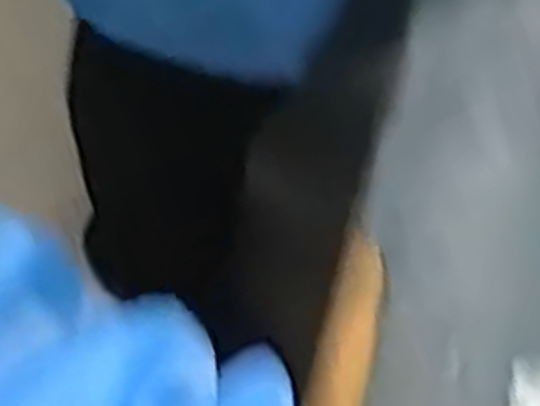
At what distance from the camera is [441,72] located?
1.739ft

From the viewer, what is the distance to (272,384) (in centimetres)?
30.8

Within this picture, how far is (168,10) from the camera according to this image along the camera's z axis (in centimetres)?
67.6

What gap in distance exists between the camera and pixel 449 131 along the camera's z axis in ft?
1.726

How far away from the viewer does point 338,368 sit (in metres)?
0.434

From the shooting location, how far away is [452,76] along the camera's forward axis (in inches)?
20.79

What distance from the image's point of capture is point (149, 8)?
680mm

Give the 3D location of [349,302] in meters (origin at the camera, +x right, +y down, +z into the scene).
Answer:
(0.028, 0.035, 0.444)

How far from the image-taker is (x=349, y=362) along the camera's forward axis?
43.5 cm

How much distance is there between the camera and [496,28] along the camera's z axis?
523 millimetres

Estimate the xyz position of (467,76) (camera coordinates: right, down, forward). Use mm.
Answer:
(83, -54, 526)
